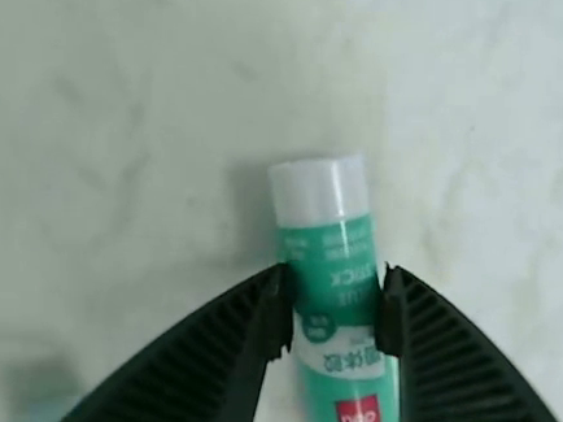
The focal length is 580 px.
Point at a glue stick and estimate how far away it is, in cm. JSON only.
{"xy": [321, 196], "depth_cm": 12.7}
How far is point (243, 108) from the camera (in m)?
0.150
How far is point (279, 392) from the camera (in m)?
0.164
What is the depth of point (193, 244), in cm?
15.4
